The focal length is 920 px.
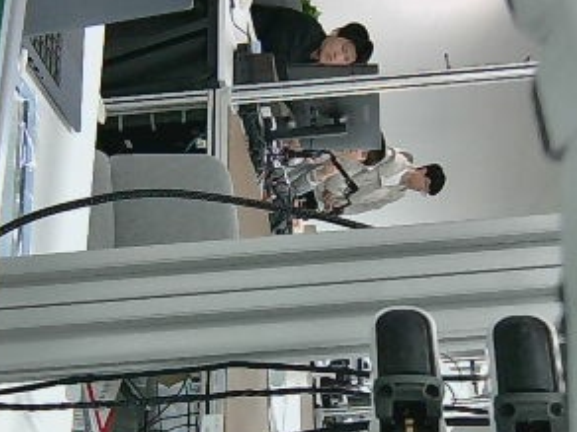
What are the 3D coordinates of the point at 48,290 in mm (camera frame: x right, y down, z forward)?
(-122, 38, 470)

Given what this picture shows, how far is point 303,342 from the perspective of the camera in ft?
1.47

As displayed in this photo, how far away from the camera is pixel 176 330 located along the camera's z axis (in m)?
0.45

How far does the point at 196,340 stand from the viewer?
45.3 centimetres

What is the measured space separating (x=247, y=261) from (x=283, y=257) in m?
0.02

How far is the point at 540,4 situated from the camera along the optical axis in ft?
0.36

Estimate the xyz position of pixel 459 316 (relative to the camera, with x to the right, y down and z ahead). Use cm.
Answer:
(8.3, 4.9, 44.1)

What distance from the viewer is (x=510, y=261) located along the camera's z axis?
1.461ft

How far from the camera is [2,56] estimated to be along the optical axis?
0.38 m

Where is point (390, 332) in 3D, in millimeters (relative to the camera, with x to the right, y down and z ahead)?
(27, 30, 237)

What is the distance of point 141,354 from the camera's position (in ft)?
1.49

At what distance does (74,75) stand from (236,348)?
0.93 meters

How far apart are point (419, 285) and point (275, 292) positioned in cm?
7.1

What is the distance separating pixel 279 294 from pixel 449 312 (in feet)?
0.28

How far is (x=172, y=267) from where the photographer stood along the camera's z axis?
469 mm

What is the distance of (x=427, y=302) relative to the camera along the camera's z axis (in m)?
0.44
